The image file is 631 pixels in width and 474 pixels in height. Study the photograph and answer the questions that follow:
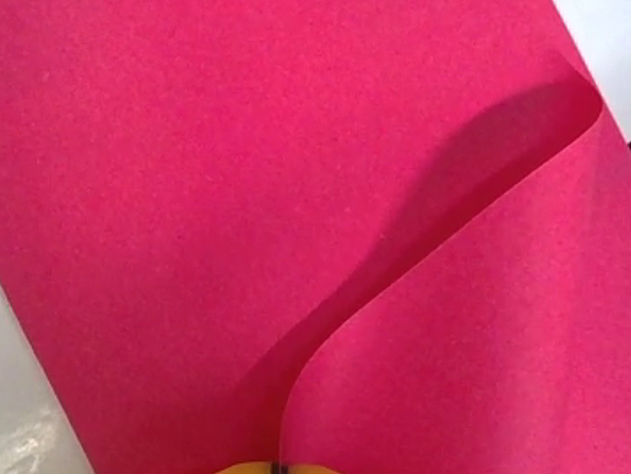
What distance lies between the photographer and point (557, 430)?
0.105m

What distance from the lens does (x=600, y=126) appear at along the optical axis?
114mm

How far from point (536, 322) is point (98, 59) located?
2.93 inches

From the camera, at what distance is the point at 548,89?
0.114m

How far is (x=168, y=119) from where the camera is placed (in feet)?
0.326

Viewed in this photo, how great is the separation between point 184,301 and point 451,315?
0.038m

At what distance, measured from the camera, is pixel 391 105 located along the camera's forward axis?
4.21 inches

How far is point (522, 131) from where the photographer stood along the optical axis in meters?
0.112

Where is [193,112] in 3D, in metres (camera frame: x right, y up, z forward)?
(-0.018, 0.018, 0.100)

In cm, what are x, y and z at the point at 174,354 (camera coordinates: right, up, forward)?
(-2.0, -1.6, 9.5)

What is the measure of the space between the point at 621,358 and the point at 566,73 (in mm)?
46

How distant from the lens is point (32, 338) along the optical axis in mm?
92

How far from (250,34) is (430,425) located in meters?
0.063

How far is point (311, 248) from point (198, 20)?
0.037 meters

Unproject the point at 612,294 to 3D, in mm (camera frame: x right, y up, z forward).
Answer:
(46, -9, 111)

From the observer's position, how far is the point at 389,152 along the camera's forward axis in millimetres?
106

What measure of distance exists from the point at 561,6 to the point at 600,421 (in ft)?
0.218

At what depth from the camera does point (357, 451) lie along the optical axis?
0.098 metres
